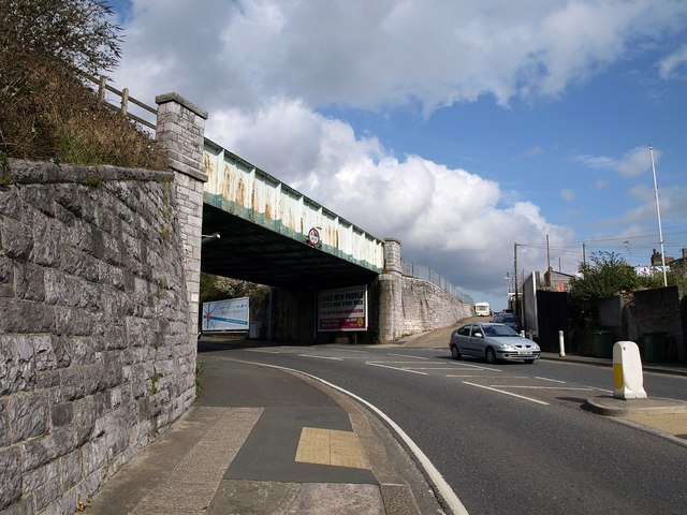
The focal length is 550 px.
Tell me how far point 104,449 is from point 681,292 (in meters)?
21.4

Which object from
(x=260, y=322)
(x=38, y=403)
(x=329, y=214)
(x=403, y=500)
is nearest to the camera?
(x=38, y=403)

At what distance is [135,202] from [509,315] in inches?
1476

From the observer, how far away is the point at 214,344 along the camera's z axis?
35.1m

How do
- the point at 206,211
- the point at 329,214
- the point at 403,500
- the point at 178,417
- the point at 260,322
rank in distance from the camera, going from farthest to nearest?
the point at 260,322, the point at 329,214, the point at 206,211, the point at 178,417, the point at 403,500

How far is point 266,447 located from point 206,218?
14.0 m

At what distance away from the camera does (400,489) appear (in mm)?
5477

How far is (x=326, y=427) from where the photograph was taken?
27.1ft

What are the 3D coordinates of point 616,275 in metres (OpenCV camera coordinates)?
(12.92, 0.84, 26.12)

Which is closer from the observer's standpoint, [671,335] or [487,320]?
[671,335]

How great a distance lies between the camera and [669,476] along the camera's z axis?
577 centimetres

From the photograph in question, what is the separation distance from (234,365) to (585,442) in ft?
41.7

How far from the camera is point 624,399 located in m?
9.75

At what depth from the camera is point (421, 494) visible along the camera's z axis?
549cm

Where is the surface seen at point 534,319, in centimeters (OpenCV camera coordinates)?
(989, 320, 2867)

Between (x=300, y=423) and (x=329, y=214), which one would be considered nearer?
(x=300, y=423)

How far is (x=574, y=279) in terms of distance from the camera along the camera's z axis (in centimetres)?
2822

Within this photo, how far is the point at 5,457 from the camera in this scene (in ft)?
11.7

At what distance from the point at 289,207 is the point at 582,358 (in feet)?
43.5

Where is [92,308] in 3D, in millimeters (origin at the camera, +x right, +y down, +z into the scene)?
(-2325, 473, 5125)

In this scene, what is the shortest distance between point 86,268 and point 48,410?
1.37m

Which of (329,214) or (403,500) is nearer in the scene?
(403,500)

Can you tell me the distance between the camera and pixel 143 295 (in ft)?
22.6
